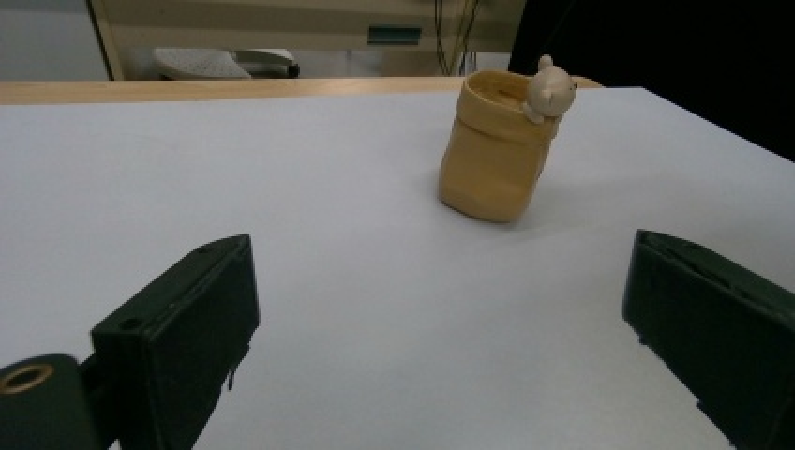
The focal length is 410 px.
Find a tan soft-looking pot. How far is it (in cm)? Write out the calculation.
Position in the image: (497, 145)
Edge pixels: (452, 134), (547, 159)
Span in pixels = sqrt((547 - 452)**2 + (159 - 134)**2) = 98 px
True span ~ 6.1 cm
Depth = focal length * true span / span in pixels = 410 * 6.1 / 98 = 25.5 cm
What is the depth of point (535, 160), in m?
0.252
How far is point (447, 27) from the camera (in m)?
1.497
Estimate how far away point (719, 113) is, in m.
0.927
